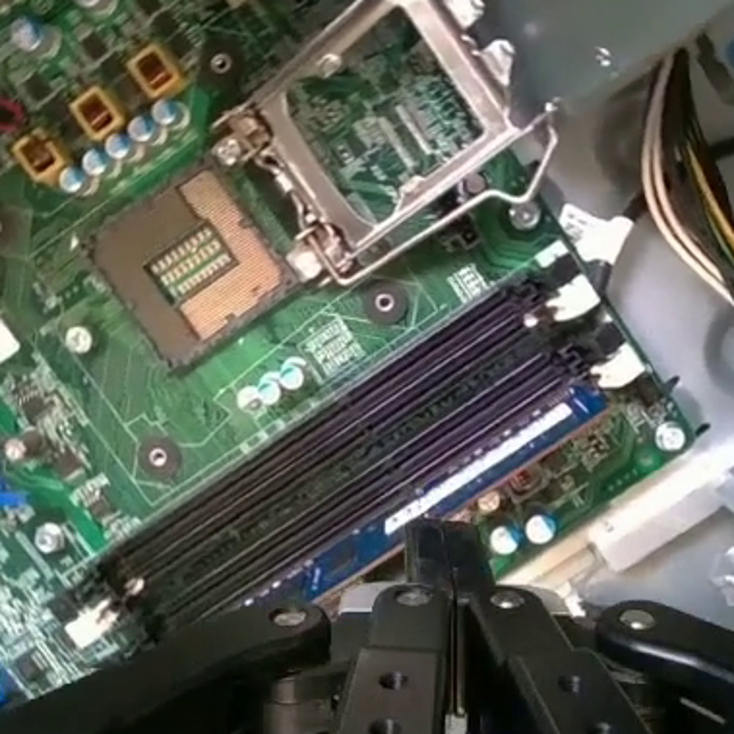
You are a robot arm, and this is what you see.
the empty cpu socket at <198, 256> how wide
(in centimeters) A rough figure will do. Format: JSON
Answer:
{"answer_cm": 4}
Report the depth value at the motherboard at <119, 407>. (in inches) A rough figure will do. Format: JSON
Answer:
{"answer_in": 8}
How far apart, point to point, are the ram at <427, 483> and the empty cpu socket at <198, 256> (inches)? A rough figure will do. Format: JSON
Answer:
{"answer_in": 3}
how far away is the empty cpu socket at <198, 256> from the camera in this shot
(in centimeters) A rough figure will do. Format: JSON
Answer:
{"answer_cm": 20}
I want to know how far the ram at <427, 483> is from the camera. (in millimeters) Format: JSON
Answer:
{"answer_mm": 203}
